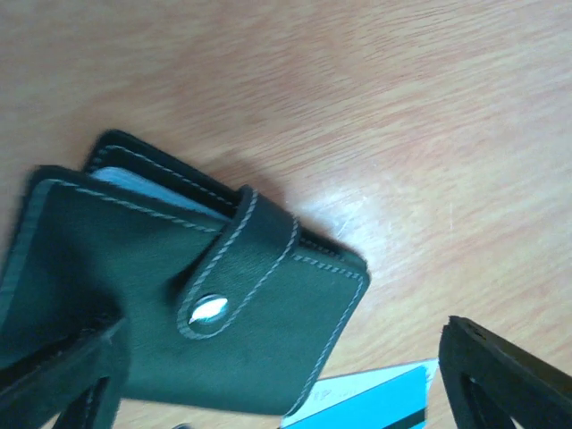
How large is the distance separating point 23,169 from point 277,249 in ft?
0.237

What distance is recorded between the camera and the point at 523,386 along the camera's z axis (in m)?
0.064

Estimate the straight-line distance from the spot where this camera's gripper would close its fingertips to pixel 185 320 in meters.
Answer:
0.028

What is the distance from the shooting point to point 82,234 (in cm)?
8.4

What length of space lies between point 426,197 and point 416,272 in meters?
0.036

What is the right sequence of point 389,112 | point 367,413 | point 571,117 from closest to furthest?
point 389,112, point 571,117, point 367,413

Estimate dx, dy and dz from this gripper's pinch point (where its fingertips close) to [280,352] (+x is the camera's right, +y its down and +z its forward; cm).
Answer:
(-0.2, 1.5, 2.5)

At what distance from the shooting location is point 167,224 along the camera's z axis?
9.0 cm

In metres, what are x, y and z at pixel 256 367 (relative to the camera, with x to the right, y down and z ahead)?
(-0.009, 0.053, 0.119)

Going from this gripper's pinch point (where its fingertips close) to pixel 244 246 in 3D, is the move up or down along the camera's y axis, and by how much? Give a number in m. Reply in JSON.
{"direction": "up", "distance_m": 0.024}

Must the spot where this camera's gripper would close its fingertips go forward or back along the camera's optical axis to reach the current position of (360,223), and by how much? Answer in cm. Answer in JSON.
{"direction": "forward", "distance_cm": 3.9}

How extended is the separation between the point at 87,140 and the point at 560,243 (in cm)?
21.6

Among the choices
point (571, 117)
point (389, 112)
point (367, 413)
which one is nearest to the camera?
point (389, 112)

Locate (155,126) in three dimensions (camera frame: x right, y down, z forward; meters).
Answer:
(-0.036, -0.024, 0.099)

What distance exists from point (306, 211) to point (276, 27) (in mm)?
59

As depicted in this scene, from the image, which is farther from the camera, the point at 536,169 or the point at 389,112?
the point at 536,169

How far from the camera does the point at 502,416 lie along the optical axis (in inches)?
3.06

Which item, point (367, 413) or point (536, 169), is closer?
point (536, 169)

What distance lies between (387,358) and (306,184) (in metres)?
0.106

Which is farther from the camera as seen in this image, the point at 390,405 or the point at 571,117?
the point at 390,405

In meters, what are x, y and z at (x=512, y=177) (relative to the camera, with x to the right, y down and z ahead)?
(0.099, -0.015, 0.149)

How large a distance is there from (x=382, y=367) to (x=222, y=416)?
0.080m

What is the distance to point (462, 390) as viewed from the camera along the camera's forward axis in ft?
0.274

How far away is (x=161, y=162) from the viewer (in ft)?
0.329

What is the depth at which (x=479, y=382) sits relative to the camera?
0.256ft

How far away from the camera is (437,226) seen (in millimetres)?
147

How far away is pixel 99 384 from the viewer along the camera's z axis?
84 millimetres
